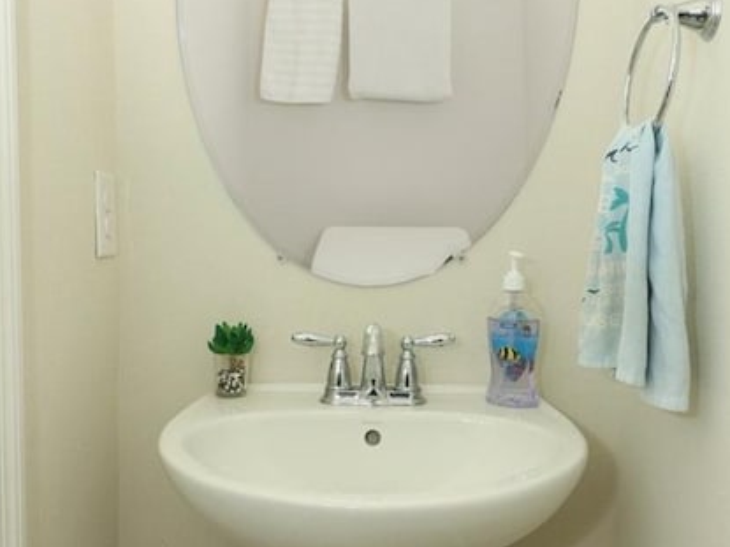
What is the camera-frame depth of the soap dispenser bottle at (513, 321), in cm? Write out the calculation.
Opposite edges: (514, 252), (514, 408)
True span across the view: about 23.3 cm
Span in pixels = 408 - 252 = 156 px
Focal length: about 890 px
Depth = focal length * true span / span in pixels = 890 * 23.3 / 156 = 132.9 cm
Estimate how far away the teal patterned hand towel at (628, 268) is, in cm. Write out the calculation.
Opposite edges: (649, 121), (664, 411)
True span across the view: about 32.7 cm
Span in pixels = sqrt((664 - 649)^2 + (411 - 121)^2) = 290 px
Depth = focal length * true span / span in pixels = 890 * 32.7 / 290 = 100.4 cm
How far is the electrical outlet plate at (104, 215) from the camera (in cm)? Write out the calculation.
Opposite edges: (104, 172), (105, 260)
True span across the view: about 13.0 cm
Span in pixels = sqrt((105 - 104)^2 + (260 - 172)^2) = 88 px
Depth = focal length * true span / span in pixels = 890 * 13.0 / 88 = 131.5 cm
